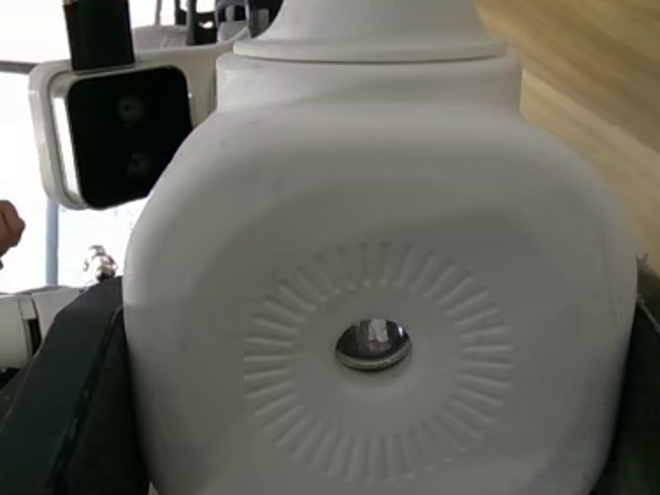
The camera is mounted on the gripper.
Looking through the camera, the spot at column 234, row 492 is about 8.3 cm away.
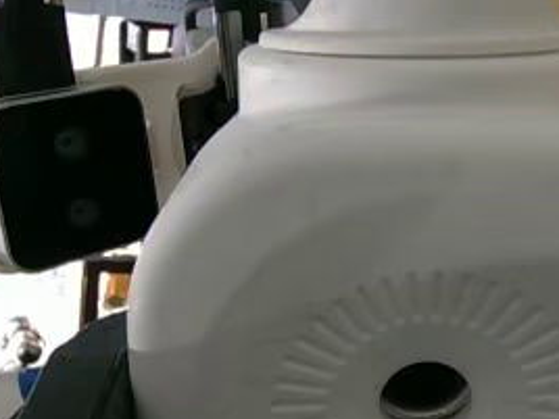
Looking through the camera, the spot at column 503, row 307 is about 7.2 cm away.
